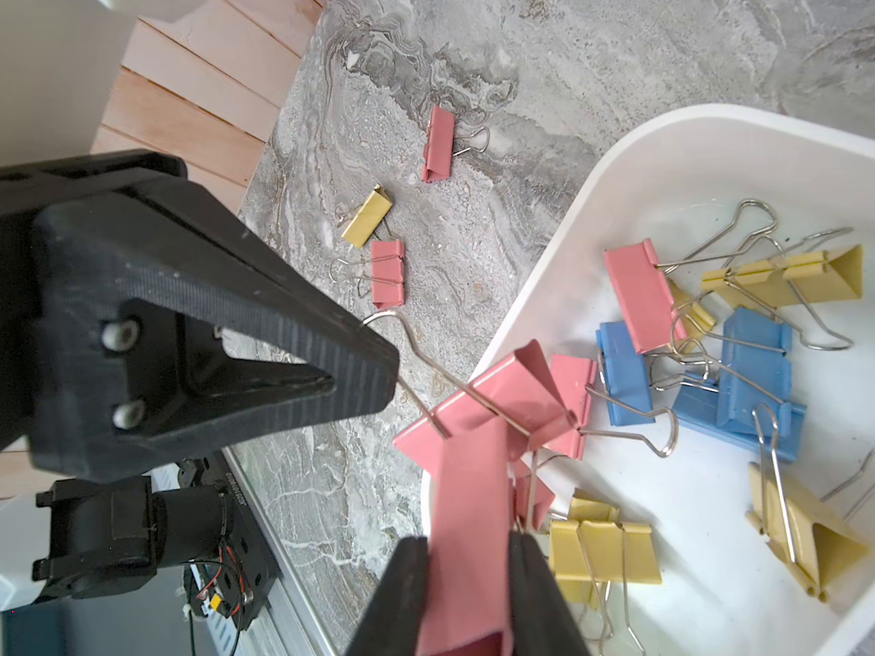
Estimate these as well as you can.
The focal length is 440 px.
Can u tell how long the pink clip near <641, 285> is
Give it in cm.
5.0 centimeters
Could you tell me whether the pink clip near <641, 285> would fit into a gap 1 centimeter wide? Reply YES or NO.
NO
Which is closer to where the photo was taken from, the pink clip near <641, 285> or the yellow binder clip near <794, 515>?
The yellow binder clip
